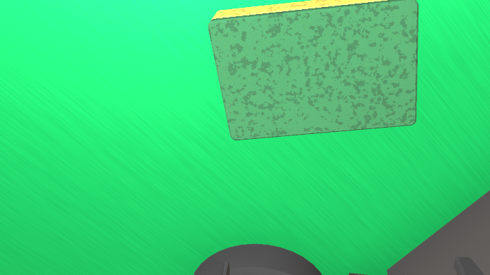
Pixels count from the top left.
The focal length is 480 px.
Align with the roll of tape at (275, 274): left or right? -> Left
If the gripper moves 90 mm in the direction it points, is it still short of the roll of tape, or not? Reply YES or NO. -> YES
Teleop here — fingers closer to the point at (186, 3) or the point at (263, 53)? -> The point at (263, 53)
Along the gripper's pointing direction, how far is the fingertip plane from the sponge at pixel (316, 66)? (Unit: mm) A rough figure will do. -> About 135 mm
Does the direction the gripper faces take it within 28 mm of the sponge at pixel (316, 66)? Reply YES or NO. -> YES
